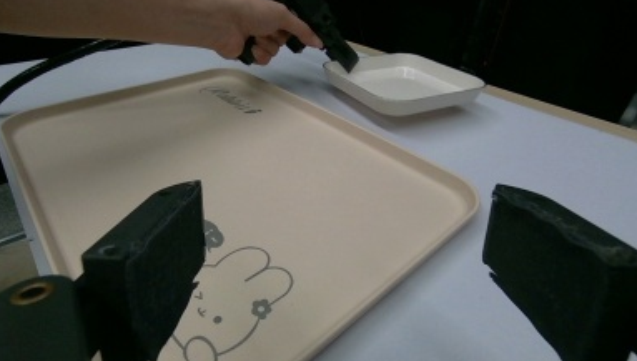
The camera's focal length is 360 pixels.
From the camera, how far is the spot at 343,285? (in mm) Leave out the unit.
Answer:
216
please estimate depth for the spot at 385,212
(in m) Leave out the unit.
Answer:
0.271
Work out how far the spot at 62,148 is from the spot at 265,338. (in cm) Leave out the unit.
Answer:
27.1
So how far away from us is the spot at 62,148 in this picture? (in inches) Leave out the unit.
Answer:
12.7
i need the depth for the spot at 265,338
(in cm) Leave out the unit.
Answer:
18.7
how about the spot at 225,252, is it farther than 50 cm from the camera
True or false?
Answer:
false
